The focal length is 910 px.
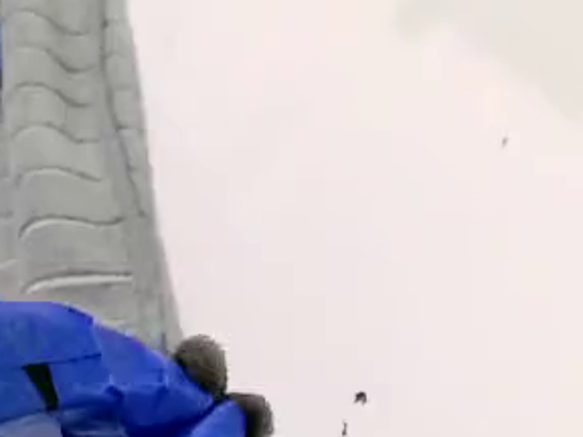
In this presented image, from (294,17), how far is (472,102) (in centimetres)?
9.8

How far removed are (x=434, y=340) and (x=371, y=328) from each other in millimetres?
19

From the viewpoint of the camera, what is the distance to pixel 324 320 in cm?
22.9

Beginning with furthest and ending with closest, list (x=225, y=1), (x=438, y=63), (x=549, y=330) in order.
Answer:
(x=225, y=1), (x=438, y=63), (x=549, y=330)

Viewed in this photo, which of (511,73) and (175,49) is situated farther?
(175,49)

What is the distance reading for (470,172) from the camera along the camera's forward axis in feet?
0.743

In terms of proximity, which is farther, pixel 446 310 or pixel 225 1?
pixel 225 1

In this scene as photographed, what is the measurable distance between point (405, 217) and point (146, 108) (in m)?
0.151

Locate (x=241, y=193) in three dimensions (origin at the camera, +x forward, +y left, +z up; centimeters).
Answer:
(28.2, 1.5, 0.8)

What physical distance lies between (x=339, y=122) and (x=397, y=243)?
55mm

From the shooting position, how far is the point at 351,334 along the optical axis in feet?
0.725

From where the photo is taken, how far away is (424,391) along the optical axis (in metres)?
0.198

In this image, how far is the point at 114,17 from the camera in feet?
1.338

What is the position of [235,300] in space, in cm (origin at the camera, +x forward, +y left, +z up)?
(25.6, 1.6, -2.3)

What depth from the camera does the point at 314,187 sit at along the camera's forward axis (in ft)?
0.858

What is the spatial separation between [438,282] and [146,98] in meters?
0.178

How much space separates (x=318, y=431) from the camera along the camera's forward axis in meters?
0.210

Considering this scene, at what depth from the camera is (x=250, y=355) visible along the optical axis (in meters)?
0.240

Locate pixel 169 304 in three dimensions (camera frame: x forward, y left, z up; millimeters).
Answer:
(274, 37, -26)

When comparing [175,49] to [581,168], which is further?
[175,49]

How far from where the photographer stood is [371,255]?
0.760ft

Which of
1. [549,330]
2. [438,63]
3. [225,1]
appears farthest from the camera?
[225,1]

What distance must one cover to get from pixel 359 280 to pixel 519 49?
2.83 inches
